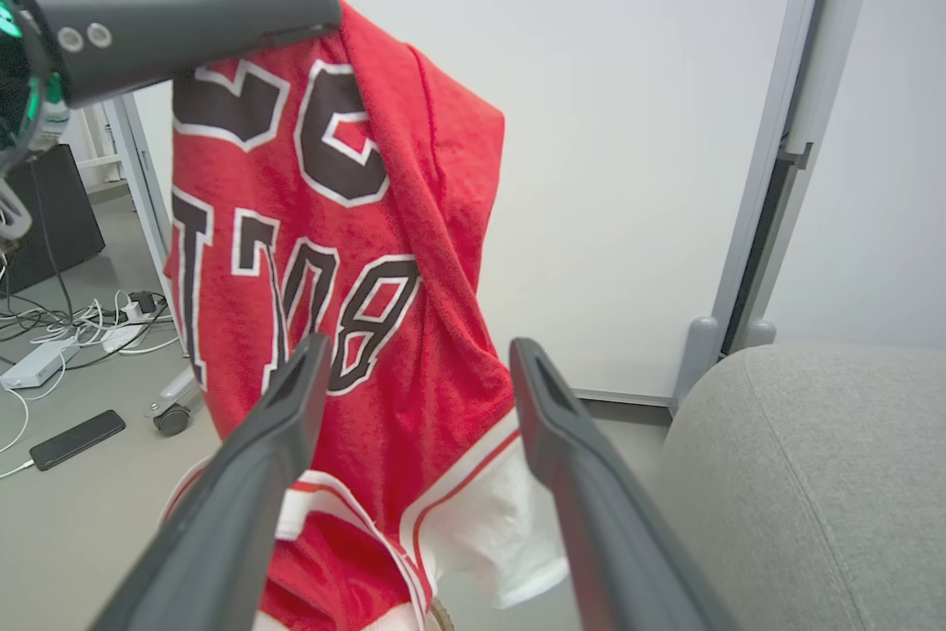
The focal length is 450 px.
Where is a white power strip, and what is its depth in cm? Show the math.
Location: (30, 372)
Endpoints: (9, 388), (74, 339)
Apparent size = √((74 − 9)² + (388 − 339)²) = 81 px
Actual size ≈ 20.4 cm
Depth = focal length × actual size ÷ apparent size = 450 × 20.4 ÷ 81 = 113.3 cm
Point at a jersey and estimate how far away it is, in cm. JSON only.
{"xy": [340, 143], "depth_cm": 14.2}
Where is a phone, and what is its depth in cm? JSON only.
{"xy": [92, 431], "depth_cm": 87.5}
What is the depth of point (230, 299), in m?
0.143
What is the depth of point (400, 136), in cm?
14.1
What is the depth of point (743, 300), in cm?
67.3
